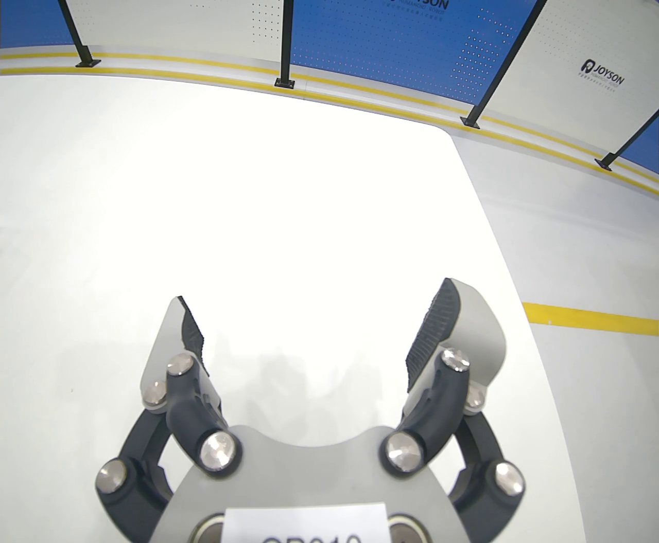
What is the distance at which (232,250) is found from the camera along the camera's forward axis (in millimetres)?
236

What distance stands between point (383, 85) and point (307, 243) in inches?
84.43

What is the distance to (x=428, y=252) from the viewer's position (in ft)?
0.881

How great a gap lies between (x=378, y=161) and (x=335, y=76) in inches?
72.46

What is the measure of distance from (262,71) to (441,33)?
1.199 metres

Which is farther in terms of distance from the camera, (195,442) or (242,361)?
(242,361)

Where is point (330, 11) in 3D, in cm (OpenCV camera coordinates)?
(3.7, -152.9, 139.2)

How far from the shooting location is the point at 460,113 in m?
2.031

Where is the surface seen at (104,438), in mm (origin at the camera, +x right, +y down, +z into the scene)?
(-137, 107, 144)

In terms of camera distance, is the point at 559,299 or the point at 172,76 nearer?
the point at 559,299

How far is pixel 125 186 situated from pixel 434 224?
353mm

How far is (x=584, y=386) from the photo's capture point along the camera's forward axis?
82.3 centimetres

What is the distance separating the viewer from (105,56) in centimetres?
140.4

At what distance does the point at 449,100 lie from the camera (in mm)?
1954

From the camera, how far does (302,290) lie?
8.75 inches

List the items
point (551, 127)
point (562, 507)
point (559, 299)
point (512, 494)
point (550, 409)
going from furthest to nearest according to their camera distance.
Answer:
point (551, 127)
point (559, 299)
point (550, 409)
point (562, 507)
point (512, 494)

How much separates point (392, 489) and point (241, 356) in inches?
6.07

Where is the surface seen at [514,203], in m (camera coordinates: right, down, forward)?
(1.170, -0.383, 1.477)

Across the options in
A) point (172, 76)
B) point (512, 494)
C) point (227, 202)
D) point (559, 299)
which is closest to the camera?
point (512, 494)

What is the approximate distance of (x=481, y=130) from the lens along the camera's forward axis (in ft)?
6.491

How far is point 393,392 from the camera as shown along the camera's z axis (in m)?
0.184

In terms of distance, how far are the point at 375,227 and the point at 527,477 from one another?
0.795ft

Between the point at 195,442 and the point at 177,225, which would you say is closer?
the point at 195,442
